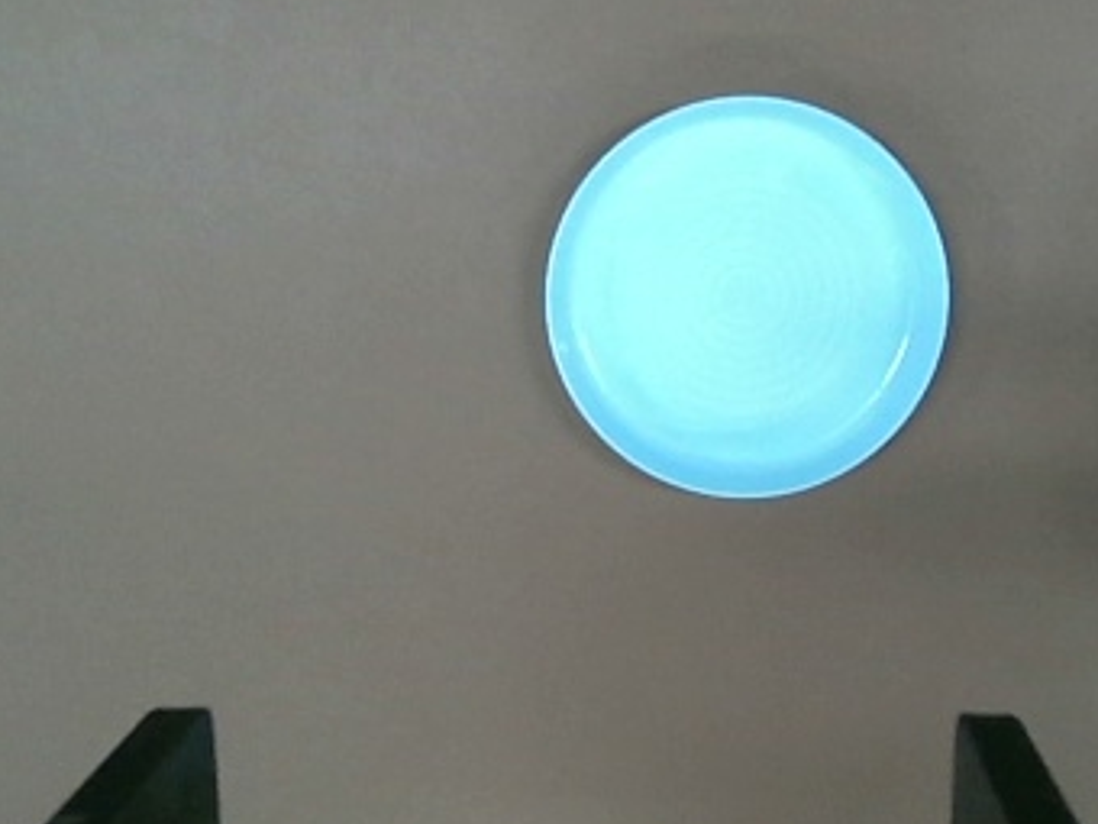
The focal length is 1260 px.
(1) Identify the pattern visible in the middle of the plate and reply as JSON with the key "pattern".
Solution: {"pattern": "concentric rings"}
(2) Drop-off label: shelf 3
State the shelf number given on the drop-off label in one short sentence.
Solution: The drop-off label says shelf 3.
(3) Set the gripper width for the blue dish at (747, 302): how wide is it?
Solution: Approximately 18.9 centimeters
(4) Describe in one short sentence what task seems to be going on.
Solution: The open gripper may be about to pick up the plate or place something on it, but no action is clearly under way.
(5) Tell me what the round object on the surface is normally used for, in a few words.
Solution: Serving or holding food
